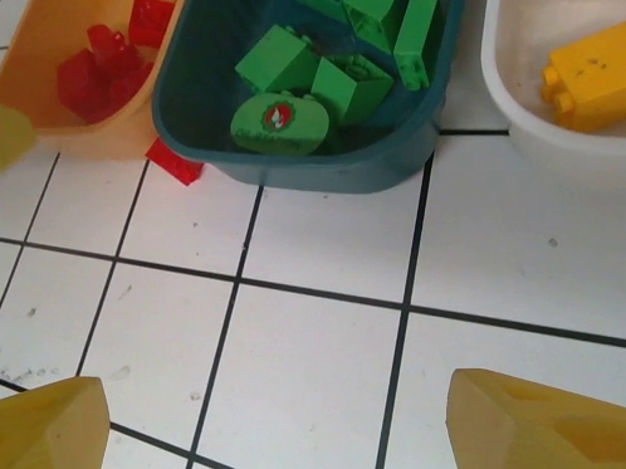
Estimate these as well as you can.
the teal tray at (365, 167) L/R of the gripper: right
